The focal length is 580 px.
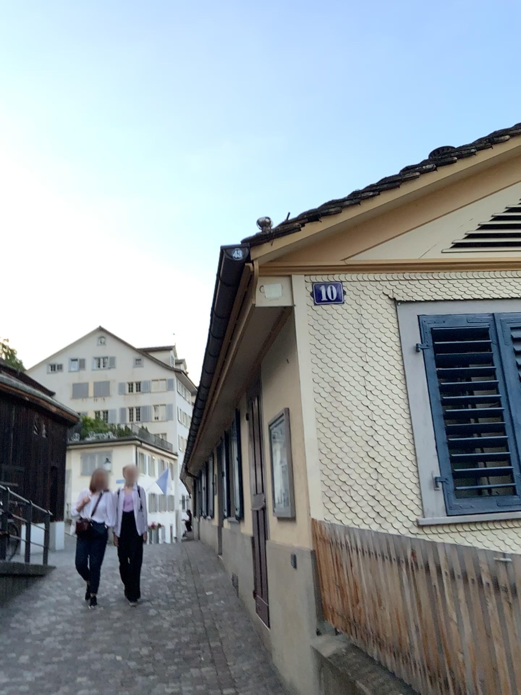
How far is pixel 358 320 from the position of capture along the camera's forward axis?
3801 mm

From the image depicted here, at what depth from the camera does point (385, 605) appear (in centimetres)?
235

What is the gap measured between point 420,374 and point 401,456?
21.1 inches

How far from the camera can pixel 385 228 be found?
4020 millimetres

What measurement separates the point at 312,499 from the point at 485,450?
1.20 meters

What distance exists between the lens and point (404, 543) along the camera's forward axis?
6.91 feet

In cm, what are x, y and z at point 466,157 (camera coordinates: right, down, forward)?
(142, -125, 396)

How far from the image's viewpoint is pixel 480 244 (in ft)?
13.1

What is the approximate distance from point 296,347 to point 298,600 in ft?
4.98

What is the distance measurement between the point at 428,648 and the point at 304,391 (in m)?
1.82

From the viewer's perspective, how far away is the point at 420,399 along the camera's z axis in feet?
12.0

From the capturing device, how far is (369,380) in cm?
370

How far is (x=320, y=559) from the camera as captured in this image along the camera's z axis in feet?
10.6

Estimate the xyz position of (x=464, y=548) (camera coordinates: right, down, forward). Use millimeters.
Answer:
(616, 627, 1745)

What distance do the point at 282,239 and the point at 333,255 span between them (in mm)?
416

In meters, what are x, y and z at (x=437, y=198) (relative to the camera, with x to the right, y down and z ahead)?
(1.26, -1.01, 4.12)

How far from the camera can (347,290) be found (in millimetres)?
3875
